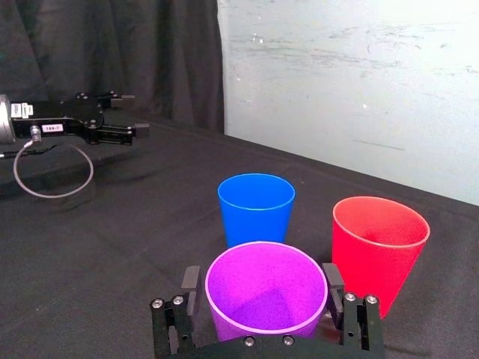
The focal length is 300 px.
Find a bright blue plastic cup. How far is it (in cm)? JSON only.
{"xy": [255, 200], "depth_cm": 28.2}
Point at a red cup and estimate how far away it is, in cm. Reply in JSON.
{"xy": [379, 235], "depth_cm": 24.4}
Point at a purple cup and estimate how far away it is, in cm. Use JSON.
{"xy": [266, 288], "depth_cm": 18.8}
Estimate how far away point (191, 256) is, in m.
0.295
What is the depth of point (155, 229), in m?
0.334
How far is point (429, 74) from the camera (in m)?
0.609
